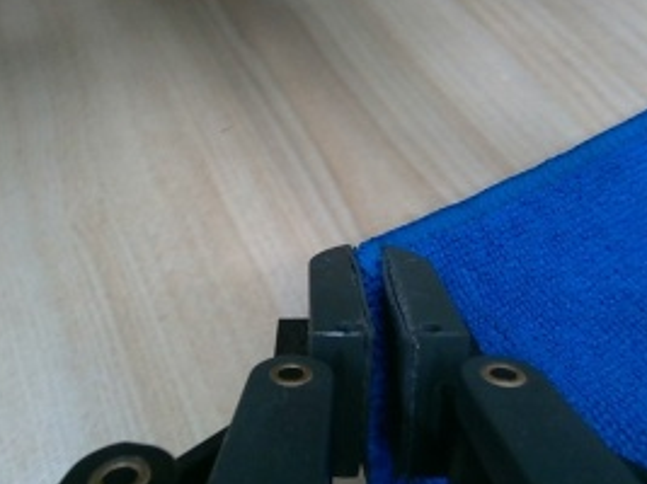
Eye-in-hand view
### does the spot at (224, 412) sit further than 60 mm away from the lens
(Y/N)
Y

### If I'm looking through this camera, how far away is the spot at (464, 434)? Tell me briefly.
68 mm from the camera.

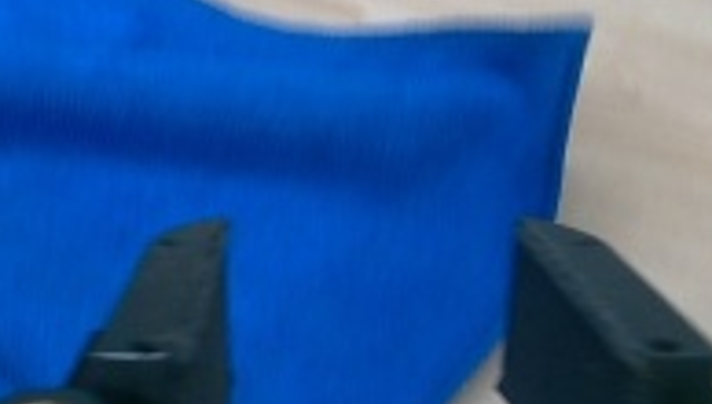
### does the spot at (515, 203) sit further than 97 mm away from the lens
(Y/N)
Y

### If I'm looking through this camera, how far away is the spot at (574, 159)? Tell me briefly.
215 mm from the camera.

